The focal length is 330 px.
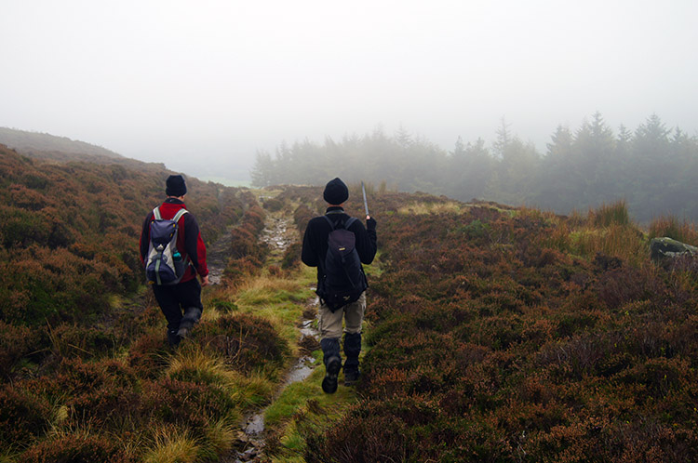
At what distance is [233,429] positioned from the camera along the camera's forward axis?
3.64 m

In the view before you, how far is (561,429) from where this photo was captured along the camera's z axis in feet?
8.21

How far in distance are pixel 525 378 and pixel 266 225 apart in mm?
16866

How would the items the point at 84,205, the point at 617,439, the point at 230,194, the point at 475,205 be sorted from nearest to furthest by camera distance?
the point at 617,439, the point at 84,205, the point at 475,205, the point at 230,194

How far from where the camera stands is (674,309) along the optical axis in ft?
14.1

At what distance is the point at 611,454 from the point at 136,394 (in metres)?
4.23

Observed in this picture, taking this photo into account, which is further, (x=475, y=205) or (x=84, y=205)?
(x=475, y=205)

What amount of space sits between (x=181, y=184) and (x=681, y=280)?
831 cm

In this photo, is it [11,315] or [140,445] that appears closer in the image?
[140,445]

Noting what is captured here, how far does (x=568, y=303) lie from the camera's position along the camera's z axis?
5.75m

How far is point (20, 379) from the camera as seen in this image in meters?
3.95

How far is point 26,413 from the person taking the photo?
307 centimetres

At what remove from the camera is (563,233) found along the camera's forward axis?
9.92m

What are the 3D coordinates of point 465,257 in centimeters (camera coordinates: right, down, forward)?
(314, 69, 894)

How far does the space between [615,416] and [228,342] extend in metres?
4.53

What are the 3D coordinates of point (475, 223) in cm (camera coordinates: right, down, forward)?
(431, -27, 1138)

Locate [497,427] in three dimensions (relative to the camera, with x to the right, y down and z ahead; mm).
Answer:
(1278, 1687, 2865)

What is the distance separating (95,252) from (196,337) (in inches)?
224

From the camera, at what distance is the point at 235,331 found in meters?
5.36

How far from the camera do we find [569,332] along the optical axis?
4656mm

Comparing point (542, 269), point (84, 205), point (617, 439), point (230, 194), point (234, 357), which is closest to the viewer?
point (617, 439)

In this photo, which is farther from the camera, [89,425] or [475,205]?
[475,205]

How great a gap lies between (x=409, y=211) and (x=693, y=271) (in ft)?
34.3
